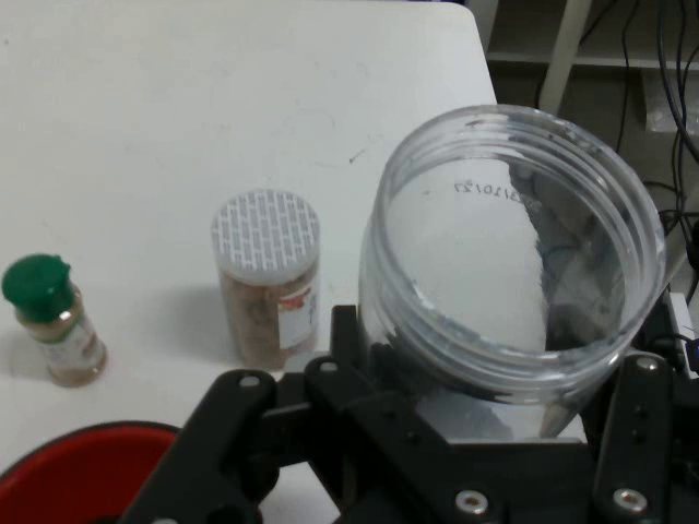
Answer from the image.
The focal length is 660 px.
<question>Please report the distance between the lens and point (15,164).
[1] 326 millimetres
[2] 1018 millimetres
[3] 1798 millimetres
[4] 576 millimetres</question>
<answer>[4] 576 millimetres</answer>
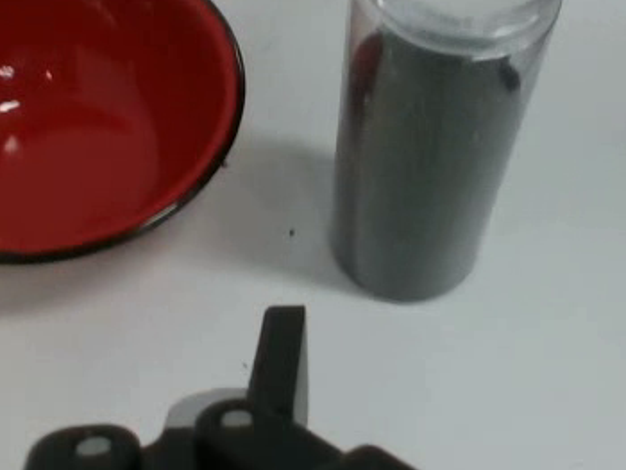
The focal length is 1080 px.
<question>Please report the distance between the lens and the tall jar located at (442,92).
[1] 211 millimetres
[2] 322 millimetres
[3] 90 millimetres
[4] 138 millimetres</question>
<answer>[2] 322 millimetres</answer>
